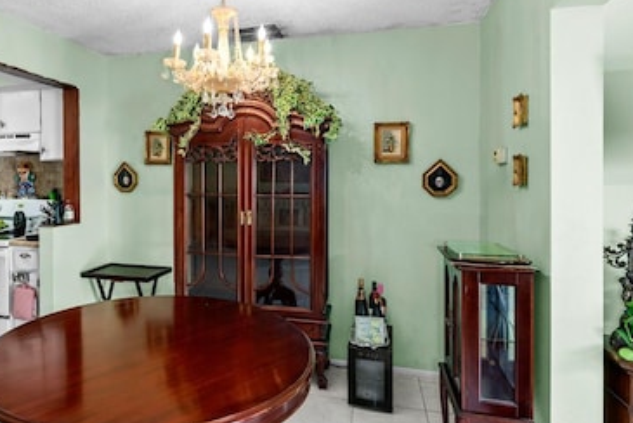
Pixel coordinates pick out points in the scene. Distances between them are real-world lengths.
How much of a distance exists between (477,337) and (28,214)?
134 inches

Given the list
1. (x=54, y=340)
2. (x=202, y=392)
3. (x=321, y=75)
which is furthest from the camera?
(x=321, y=75)

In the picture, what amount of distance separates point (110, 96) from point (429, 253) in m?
2.78

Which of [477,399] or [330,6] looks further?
[330,6]

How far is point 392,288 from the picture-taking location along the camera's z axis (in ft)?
11.7

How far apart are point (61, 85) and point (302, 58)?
1824 millimetres

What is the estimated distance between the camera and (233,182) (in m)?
3.20

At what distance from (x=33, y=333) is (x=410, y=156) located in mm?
2627

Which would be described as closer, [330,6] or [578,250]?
[578,250]

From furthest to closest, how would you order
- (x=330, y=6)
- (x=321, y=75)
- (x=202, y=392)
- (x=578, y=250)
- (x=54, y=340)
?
(x=321, y=75) → (x=330, y=6) → (x=578, y=250) → (x=54, y=340) → (x=202, y=392)

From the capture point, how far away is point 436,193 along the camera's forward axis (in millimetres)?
3474

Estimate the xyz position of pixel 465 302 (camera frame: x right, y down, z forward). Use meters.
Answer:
(0.62, 0.39, 2.25)

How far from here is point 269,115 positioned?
3.05 meters

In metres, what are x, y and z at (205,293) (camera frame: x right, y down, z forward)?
(-0.80, 0.58, 3.28)

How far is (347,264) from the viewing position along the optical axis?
141 inches

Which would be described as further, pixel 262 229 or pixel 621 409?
pixel 262 229

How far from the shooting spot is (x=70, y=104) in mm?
3322

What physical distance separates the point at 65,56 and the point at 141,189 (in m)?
1.18

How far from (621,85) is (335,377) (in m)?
2.38

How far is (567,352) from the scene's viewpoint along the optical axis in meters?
2.16

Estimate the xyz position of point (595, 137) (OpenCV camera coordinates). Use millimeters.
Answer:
(1055, -298, 2075)

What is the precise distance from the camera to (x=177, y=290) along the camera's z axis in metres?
3.28

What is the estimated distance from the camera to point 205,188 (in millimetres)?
3253
